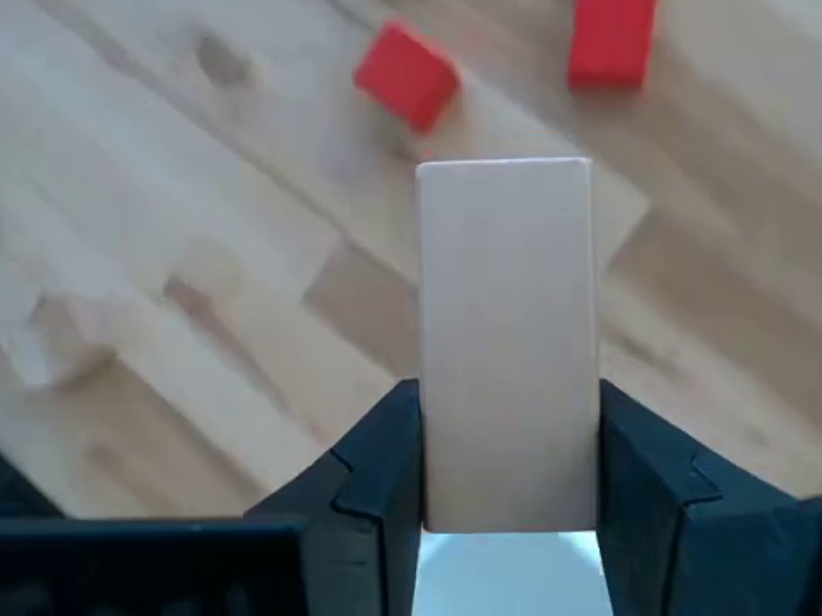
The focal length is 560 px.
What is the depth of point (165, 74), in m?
0.273
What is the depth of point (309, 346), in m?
0.271
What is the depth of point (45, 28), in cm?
28.4
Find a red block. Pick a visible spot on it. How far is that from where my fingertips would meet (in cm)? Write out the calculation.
Where the fingertips would meet: pixel (498, 403), depth ≈ 10.9 cm
Red block: pixel (406, 76), depth ≈ 22.2 cm
Ahead = object depth - fingertip depth = 22.2 - 10.9 = 11.3 cm
Right of the fingertips ≈ -2.6 cm
Down from the fingertips ≈ -11.2 cm
Total distance = √(ahead² + right² + down²) = √(11.3² + (-2.6)² + (-11.2)²) = 16.1 cm
